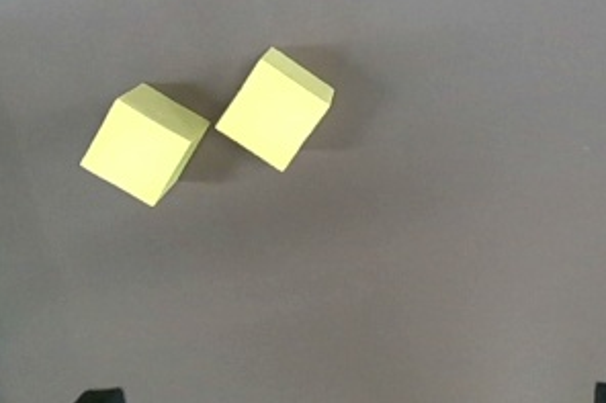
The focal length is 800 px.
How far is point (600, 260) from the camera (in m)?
0.669
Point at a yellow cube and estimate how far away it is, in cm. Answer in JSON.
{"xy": [148, 138], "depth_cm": 57.9}
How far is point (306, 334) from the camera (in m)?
0.684
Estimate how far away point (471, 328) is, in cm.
68.3
